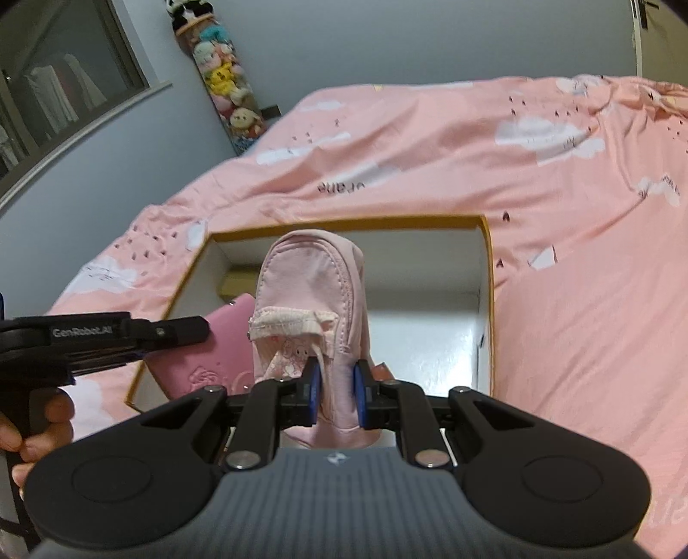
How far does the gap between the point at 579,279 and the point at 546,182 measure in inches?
9.81

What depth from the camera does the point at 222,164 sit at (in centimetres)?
66.1

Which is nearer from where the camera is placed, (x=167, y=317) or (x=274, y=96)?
(x=167, y=317)

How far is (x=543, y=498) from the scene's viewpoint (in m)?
0.038

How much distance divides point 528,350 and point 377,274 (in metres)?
0.176

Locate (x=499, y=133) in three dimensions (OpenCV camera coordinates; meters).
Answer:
(0.290, -0.285, 0.485)

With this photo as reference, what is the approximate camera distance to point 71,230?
40.34 inches

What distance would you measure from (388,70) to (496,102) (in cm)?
134.7

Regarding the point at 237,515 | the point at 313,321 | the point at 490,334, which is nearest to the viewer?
the point at 237,515

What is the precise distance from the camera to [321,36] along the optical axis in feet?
4.712

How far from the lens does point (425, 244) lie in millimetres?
290

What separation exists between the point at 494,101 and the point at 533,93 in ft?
0.837

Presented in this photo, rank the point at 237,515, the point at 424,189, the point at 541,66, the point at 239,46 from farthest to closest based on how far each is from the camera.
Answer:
1. the point at 239,46
2. the point at 541,66
3. the point at 424,189
4. the point at 237,515

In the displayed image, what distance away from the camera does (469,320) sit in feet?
1.041

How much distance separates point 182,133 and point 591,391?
2031mm

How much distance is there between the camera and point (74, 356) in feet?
0.381

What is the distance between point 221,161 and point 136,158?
26.81 inches

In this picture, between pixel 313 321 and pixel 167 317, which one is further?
pixel 167 317

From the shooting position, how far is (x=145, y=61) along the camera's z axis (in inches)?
48.09

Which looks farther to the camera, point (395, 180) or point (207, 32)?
point (207, 32)

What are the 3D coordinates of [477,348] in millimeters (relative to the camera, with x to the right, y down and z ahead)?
(137, 58, 295)

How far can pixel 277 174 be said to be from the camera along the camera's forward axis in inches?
22.60

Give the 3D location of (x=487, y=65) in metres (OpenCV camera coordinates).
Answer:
(0.817, -1.241, 1.318)
